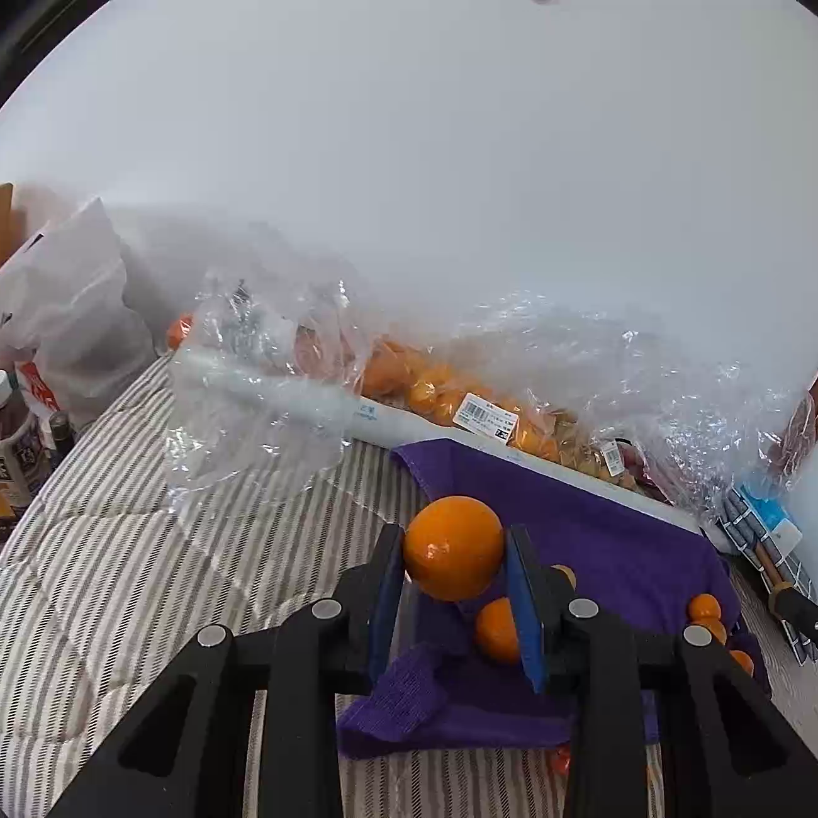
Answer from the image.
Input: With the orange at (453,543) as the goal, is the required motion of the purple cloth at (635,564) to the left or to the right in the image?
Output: Left.
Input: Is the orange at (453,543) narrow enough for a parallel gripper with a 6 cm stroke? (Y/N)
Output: Y.
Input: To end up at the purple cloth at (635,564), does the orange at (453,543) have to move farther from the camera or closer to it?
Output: Farther.
